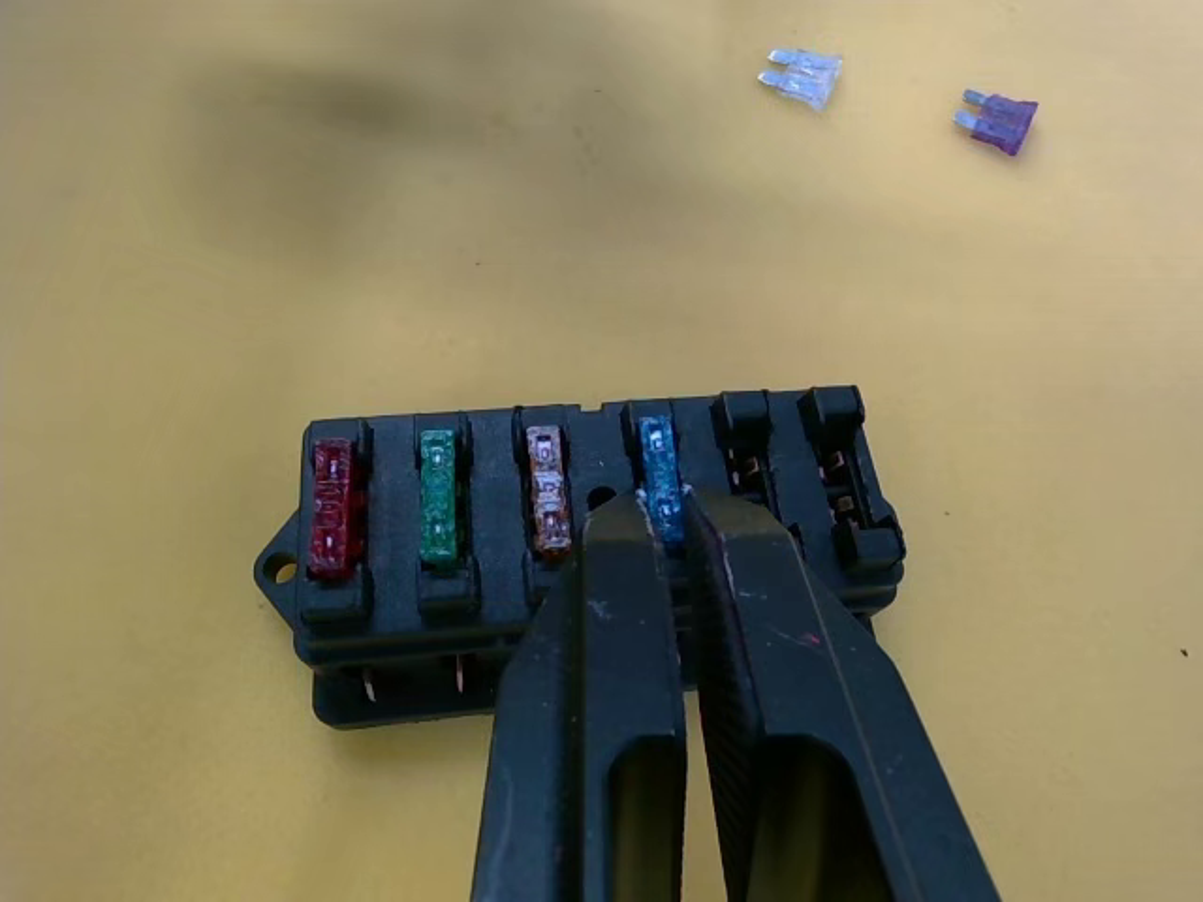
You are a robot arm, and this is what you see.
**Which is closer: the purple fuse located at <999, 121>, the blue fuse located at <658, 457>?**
The blue fuse.

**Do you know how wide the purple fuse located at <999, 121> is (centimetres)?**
1.7 centimetres.

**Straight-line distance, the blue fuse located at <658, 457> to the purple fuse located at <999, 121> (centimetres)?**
14.3 centimetres.

